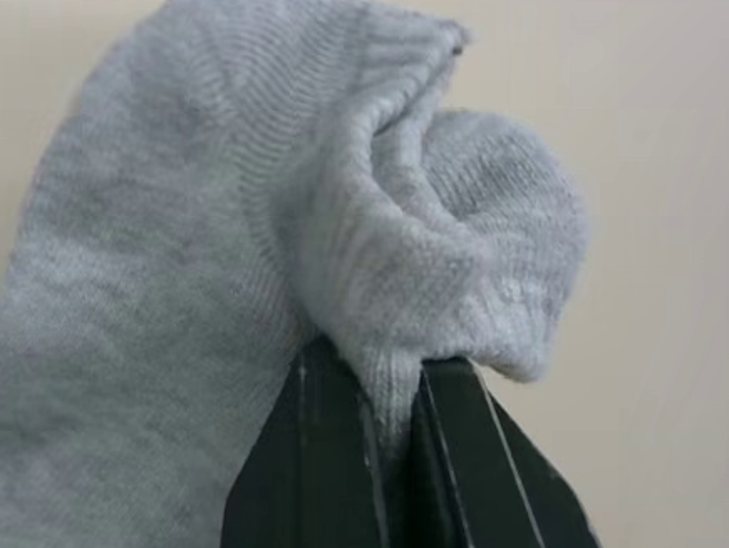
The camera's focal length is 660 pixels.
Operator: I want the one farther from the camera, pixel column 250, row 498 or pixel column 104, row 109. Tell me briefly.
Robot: That would be pixel column 104, row 109.
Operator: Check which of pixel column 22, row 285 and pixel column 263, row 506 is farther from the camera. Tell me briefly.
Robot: It's pixel column 22, row 285.
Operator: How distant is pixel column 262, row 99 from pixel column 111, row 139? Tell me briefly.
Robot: Best guess: 23 mm.
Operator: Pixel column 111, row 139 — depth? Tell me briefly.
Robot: Roughly 94 mm from the viewpoint.
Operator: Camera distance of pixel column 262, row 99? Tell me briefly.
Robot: It's 94 mm away.
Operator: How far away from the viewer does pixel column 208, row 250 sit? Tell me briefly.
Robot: It's about 92 mm away.
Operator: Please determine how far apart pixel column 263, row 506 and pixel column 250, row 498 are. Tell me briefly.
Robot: 2 mm
